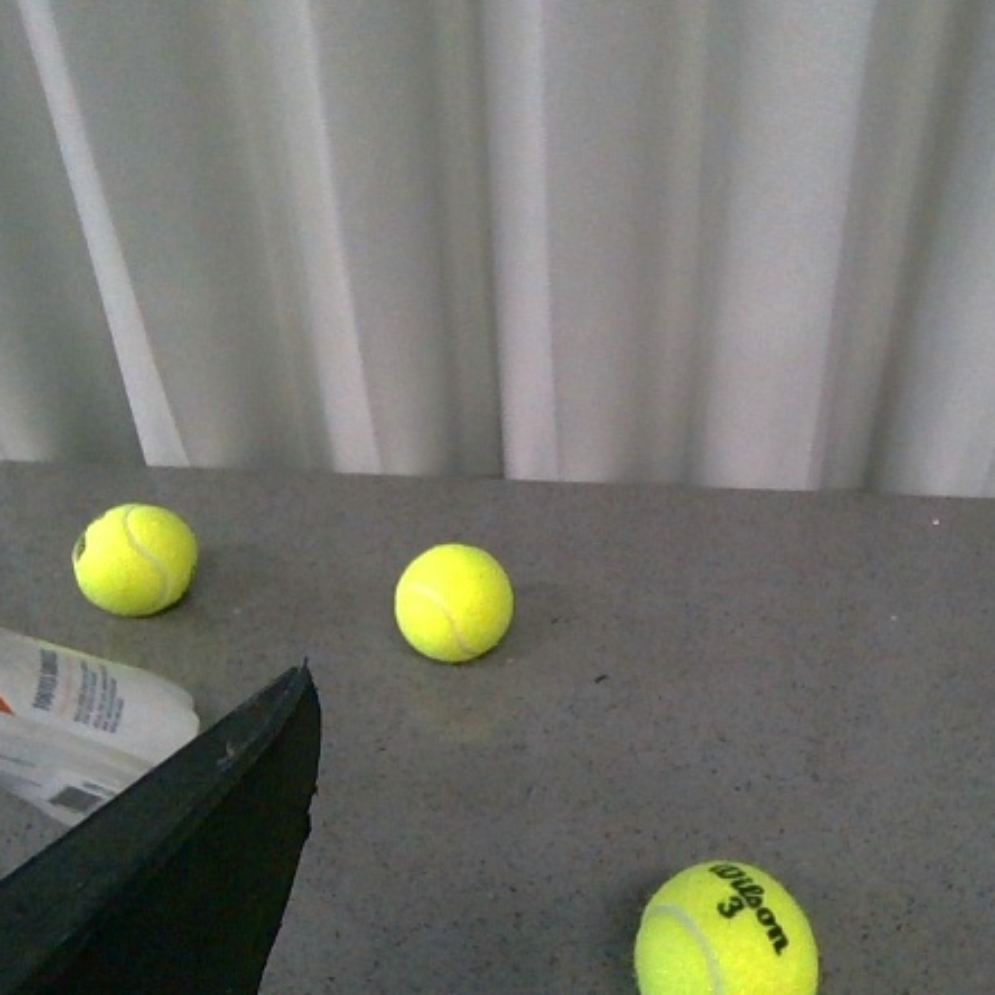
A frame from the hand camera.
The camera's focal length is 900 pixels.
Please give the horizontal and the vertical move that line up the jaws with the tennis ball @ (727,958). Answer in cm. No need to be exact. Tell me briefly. Needs 3 centimetres right and 22 centimetres down to point at the tennis ball @ (727,958).
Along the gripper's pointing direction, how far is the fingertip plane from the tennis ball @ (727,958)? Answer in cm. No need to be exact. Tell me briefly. 11 centimetres more.
